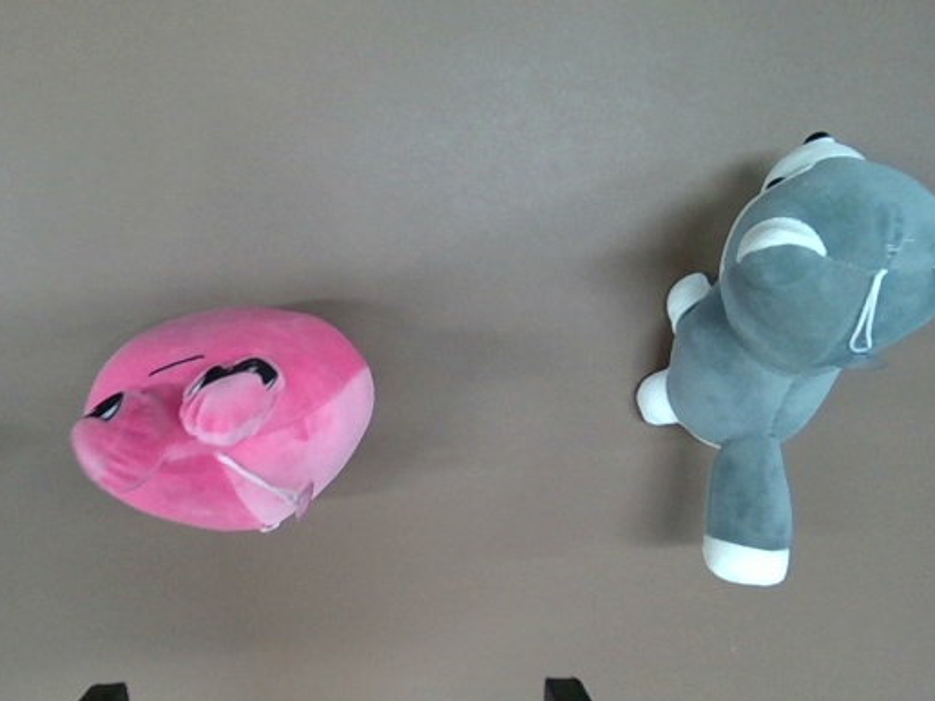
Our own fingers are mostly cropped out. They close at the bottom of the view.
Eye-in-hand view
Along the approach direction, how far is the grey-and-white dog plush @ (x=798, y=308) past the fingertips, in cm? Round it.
22 cm.

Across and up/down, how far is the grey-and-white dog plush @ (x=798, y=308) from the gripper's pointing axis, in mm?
Right by 235 mm, up by 104 mm.

